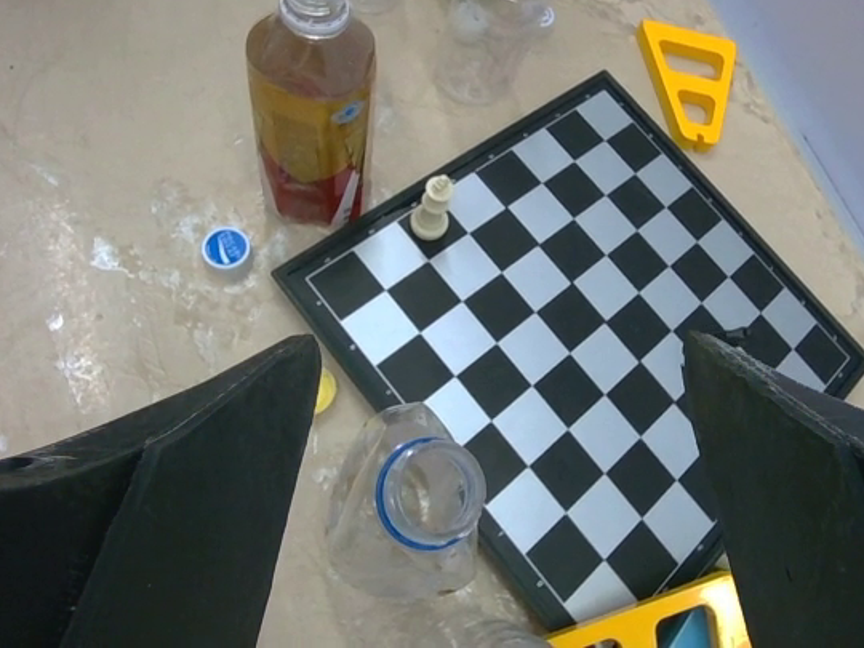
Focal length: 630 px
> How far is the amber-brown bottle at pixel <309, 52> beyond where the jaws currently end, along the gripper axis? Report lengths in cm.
18.6 cm
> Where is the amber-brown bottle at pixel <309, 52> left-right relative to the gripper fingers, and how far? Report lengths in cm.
left: 9.1 cm
